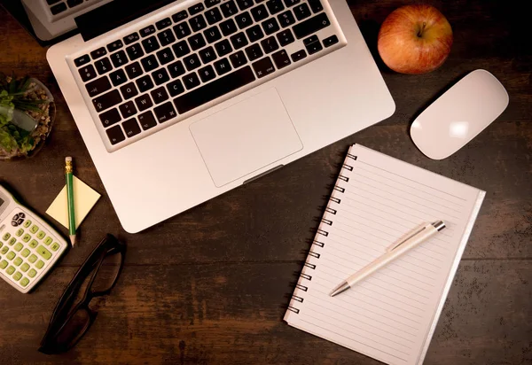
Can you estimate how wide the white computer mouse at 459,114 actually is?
Best guess: 5.5 cm.
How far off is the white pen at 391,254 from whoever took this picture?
Roughly 65.9 cm.
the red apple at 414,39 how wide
About 7.6 cm, judging by the image.
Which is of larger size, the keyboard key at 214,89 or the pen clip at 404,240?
I'd go with the keyboard key.
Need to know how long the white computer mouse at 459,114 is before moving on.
That's around 11.0 cm.
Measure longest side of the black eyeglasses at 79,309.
14.2 cm.
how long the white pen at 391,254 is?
It's 14.0 cm long.
